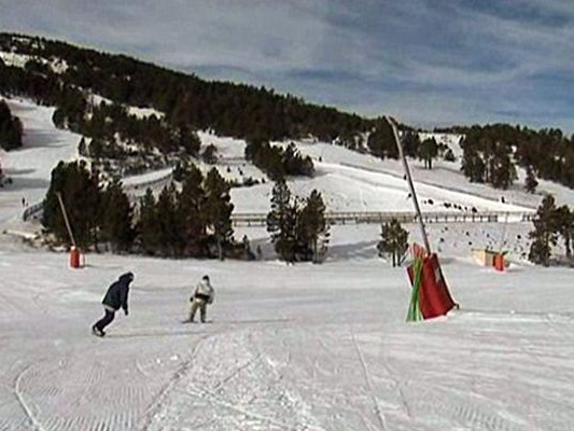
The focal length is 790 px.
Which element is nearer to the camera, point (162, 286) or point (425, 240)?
point (425, 240)

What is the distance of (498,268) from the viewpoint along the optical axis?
45321mm

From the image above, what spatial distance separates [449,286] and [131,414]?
81.8 ft

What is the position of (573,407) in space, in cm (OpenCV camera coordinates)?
(341, 229, 939)

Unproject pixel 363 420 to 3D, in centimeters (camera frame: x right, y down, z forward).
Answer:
(84, 226, 871)

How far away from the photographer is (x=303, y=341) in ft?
47.9

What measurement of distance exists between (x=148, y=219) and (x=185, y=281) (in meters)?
20.7

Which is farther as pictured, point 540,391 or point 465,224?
point 465,224

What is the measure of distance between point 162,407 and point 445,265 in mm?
43683

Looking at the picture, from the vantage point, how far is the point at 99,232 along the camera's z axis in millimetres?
52929

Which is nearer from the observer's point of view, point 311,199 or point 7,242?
point 7,242

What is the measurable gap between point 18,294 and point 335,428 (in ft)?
65.9

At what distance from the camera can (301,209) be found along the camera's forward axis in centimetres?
6269

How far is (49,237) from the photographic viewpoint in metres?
50.9

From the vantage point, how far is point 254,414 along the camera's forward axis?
352 inches

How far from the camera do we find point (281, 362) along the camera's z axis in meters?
12.3

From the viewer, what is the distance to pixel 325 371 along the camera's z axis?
38.0 ft

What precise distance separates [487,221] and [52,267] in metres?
52.5

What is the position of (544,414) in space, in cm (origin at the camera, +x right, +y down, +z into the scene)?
(296, 228, 908)

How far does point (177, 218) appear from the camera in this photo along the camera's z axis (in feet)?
181

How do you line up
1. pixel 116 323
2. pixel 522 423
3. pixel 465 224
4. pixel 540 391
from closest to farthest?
1. pixel 522 423
2. pixel 540 391
3. pixel 116 323
4. pixel 465 224

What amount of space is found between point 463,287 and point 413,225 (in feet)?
137

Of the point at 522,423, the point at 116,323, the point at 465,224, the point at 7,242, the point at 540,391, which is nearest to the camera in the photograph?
the point at 522,423
